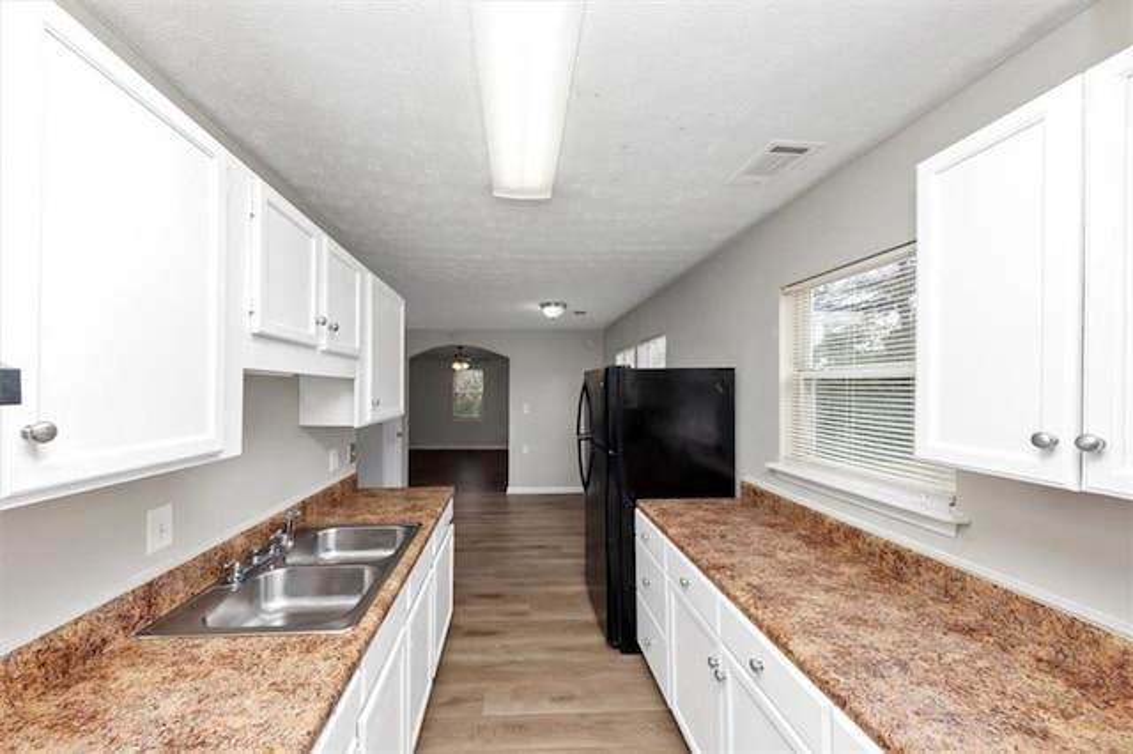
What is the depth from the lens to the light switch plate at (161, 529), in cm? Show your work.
Opposite edges: (159, 505), (159, 550)
Physical size across the view ≈ 12.4 cm
Apparent size = 550 − 505 = 45 px
Focal length ≈ 520 px
Depth = focal length × physical size / apparent size = 520 × 12.4 / 45 = 143.3 cm
